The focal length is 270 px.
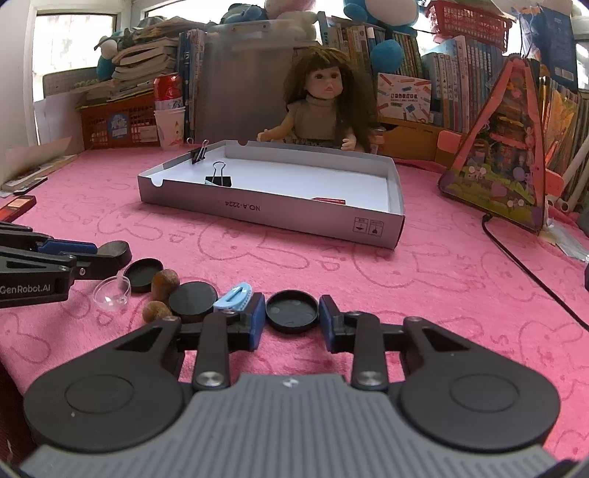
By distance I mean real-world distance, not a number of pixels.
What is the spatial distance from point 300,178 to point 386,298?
0.823ft

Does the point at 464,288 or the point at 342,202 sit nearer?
the point at 464,288

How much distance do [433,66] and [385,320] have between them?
0.552 m

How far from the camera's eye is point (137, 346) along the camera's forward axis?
0.071 metres

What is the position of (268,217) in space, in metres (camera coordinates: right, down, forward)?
(-0.022, -0.016, 0.263)

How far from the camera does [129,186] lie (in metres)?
0.359

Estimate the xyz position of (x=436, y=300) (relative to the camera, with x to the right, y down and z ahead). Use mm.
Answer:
(110, 50, 183)

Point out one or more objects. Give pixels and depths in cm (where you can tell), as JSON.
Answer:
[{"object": "light blue clip", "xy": [233, 296], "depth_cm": 17.2}, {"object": "clear plastic cap", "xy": [112, 294]}, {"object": "upturned black lid", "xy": [292, 311], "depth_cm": 15.4}]

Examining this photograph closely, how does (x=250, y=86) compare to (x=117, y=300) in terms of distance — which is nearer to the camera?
(x=117, y=300)

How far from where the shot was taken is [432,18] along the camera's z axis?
1.426 feet

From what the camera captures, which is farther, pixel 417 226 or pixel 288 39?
pixel 288 39

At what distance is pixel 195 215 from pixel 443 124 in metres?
0.519

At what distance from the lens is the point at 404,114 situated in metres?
0.501

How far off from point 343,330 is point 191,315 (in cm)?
9.7

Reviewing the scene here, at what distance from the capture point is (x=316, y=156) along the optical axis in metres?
0.444

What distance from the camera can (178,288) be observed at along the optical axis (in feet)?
0.567

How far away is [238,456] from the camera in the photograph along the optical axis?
34 millimetres

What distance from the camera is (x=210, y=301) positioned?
0.164 metres
